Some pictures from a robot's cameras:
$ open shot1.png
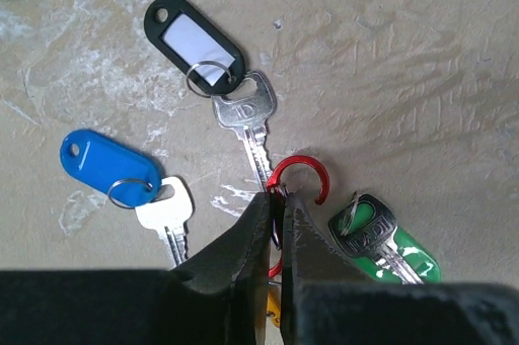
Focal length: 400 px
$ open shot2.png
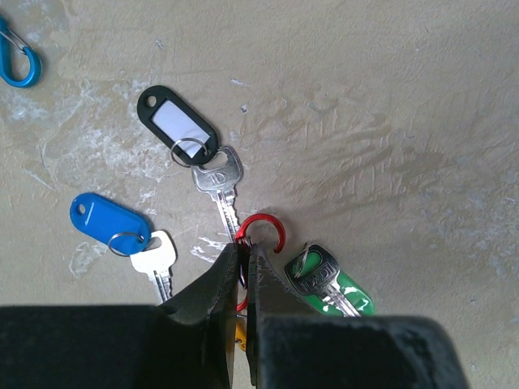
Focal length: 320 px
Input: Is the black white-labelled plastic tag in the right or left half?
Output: left
